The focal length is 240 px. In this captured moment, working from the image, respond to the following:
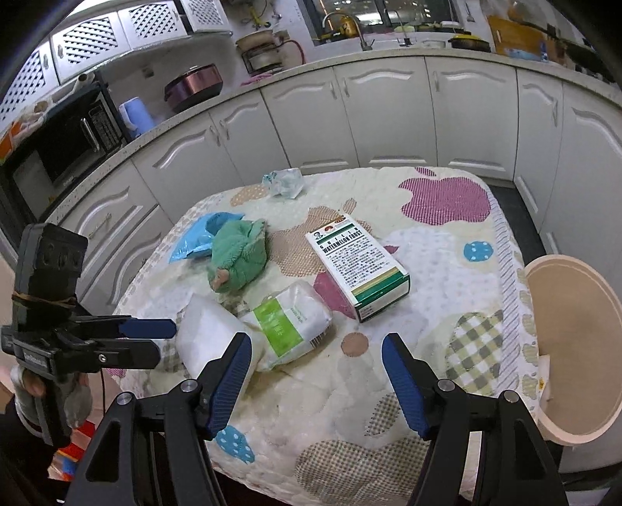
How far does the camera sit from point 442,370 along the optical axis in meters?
0.14

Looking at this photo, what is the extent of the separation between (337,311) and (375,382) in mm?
70

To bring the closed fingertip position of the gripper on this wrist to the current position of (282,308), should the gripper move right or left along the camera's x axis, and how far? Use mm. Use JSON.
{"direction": "left", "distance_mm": 26}

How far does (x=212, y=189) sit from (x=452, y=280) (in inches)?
40.36

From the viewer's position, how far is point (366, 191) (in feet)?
1.04

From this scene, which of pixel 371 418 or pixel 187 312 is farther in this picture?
pixel 187 312

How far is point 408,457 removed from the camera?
0.365 feet

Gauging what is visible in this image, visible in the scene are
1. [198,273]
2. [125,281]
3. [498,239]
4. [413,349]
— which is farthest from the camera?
[125,281]

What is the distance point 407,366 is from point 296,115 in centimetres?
143.9

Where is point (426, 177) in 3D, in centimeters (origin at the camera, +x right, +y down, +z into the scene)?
(16.5, -14.3, 29.9)

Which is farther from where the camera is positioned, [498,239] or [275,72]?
[275,72]

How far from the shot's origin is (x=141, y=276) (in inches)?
14.57

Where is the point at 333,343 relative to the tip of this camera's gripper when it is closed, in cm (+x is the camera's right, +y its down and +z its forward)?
(1.5, 1.6, 5.6)

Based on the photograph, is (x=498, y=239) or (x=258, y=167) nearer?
(x=498, y=239)

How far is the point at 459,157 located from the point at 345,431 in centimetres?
136.4

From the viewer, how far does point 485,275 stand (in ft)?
0.58

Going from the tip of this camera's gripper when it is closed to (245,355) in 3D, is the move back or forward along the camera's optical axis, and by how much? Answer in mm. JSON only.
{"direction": "back", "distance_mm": 21}

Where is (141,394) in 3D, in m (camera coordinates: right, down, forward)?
(-0.195, 0.134, 0.197)

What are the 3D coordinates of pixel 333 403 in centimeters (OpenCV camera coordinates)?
(1.5, 9.0, 15.3)

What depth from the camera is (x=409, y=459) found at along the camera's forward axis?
4.32 inches

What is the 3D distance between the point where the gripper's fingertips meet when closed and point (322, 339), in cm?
6.2

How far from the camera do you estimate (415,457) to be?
110mm

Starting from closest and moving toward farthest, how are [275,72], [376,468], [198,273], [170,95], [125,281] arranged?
[376,468], [198,273], [125,281], [170,95], [275,72]

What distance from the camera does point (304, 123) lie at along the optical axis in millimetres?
1186

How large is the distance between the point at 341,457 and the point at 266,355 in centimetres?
9.3

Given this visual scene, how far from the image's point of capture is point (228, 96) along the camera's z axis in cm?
87.2

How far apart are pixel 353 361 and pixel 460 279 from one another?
117 mm
